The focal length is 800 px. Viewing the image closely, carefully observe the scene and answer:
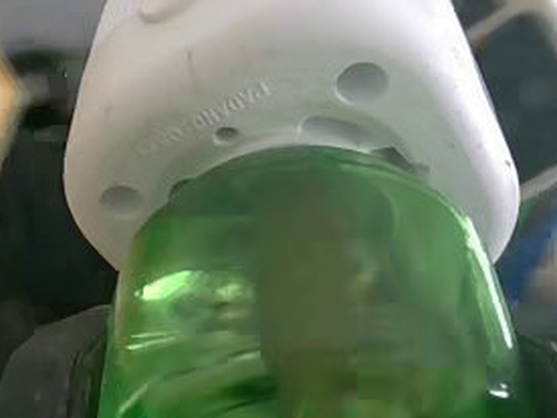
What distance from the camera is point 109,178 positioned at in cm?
9.5

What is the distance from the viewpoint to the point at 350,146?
91mm

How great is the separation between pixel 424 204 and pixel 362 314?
0.058ft

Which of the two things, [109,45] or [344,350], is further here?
[109,45]

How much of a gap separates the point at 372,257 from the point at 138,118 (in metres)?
0.032

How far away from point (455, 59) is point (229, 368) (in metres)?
0.046

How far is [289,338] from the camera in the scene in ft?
0.226

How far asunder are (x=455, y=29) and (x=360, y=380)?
52 millimetres

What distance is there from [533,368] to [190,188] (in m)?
0.040

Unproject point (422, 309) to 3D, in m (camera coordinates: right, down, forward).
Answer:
(0.013, 0.009, 0.074)

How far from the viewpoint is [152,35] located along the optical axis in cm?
9.4

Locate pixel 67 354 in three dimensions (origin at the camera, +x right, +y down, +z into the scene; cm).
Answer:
(-2.2, 1.5, 7.9)

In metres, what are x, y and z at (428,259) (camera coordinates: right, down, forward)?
(0.014, 0.005, 0.079)

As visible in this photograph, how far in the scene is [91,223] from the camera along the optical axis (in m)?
0.099

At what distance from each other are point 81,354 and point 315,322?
2.6 cm

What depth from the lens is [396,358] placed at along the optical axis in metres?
0.068

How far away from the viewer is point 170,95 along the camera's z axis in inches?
3.51

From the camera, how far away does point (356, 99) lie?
90 mm

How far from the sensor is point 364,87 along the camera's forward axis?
91 millimetres
